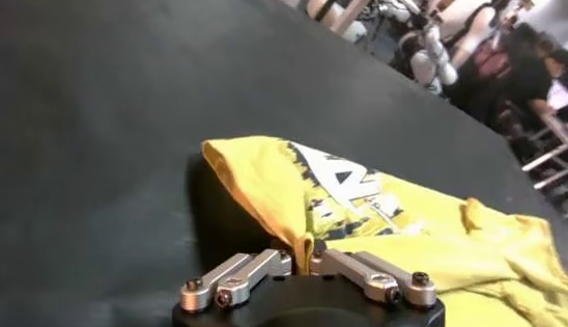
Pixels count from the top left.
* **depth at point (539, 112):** 3.165 m.
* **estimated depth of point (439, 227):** 0.381 m.
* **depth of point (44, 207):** 0.168 m.
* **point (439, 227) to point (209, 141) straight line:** 0.282 m.
